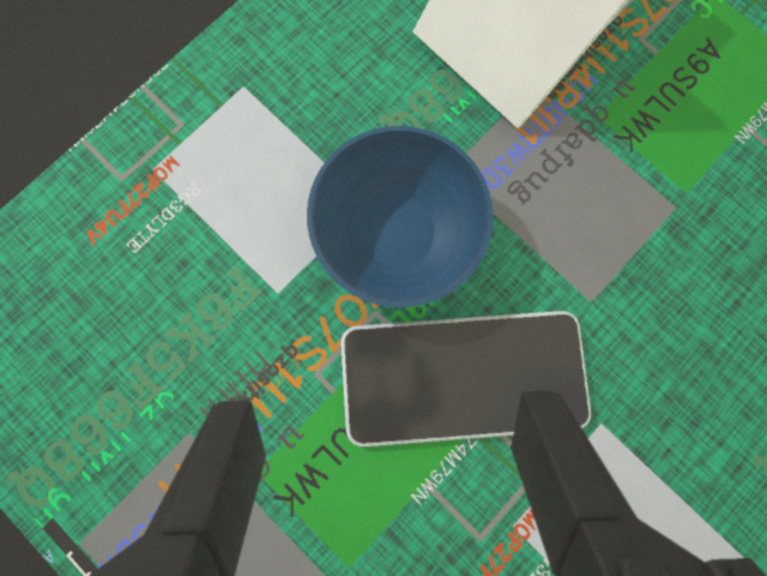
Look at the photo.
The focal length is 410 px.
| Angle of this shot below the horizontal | 83° |
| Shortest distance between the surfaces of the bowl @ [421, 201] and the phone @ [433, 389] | 0.018 m |
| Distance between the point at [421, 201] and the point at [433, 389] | 0.117 m |
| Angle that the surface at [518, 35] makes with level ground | 49° |
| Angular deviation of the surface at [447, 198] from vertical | 49° |
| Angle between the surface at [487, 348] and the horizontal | 0° |
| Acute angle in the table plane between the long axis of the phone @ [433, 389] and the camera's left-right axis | 4° |
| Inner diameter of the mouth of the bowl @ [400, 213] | 0.097 m |
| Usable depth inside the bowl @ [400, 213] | 0.035 m |
